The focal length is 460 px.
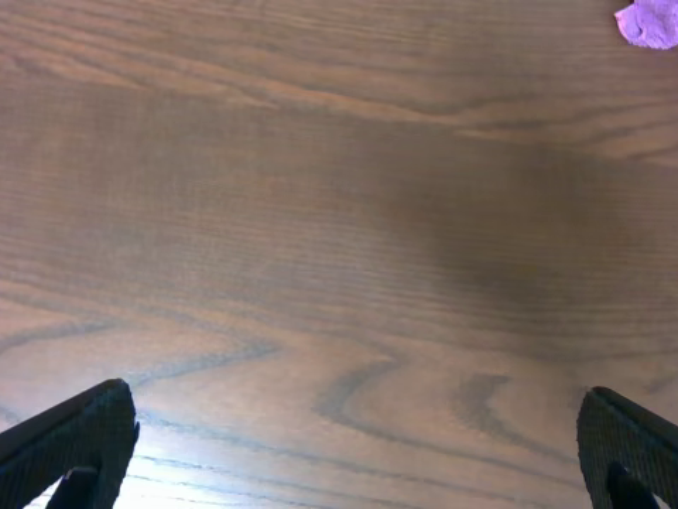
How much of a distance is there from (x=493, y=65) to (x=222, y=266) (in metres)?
0.269

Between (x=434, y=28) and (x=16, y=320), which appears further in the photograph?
(x=434, y=28)

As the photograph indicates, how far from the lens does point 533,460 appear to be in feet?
0.975

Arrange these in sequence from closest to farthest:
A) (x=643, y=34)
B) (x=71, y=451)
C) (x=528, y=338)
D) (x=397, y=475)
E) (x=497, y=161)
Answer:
1. (x=71, y=451)
2. (x=397, y=475)
3. (x=528, y=338)
4. (x=497, y=161)
5. (x=643, y=34)

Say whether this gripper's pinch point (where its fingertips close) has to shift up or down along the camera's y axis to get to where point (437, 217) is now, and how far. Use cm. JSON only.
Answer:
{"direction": "up", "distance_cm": 6.2}

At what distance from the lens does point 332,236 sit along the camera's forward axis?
1.083ft

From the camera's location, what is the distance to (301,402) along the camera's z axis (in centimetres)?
30.2

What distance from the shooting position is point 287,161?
1.126ft

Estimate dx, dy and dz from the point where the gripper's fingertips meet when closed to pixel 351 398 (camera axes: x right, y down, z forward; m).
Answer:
(0.006, 0.060, 0.209)

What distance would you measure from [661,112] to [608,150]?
0.063 metres

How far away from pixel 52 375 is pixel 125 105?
199 millimetres

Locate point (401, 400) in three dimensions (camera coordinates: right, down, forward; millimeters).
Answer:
(42, 97, 304)

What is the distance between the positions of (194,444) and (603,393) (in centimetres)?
26.9

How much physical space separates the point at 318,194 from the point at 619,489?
27.9 centimetres

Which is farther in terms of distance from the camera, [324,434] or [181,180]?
[181,180]

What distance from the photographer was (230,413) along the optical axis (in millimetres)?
299

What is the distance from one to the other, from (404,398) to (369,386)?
0.081 feet

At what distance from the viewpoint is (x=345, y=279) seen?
1.058ft

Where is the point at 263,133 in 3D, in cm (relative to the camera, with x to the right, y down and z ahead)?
(-5.7, -9.1, 34.8)

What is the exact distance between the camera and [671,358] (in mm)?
317

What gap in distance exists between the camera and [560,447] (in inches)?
11.79

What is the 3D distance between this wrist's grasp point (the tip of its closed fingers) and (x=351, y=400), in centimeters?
21.7

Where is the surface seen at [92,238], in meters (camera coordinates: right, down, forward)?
(-0.172, -0.011, 0.324)

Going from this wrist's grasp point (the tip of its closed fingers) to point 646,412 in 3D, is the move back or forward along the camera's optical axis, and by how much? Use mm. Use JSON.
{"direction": "back", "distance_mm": 17}

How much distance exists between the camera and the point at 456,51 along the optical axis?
0.372m

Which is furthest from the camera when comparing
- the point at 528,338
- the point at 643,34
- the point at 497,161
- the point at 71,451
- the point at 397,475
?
the point at 643,34
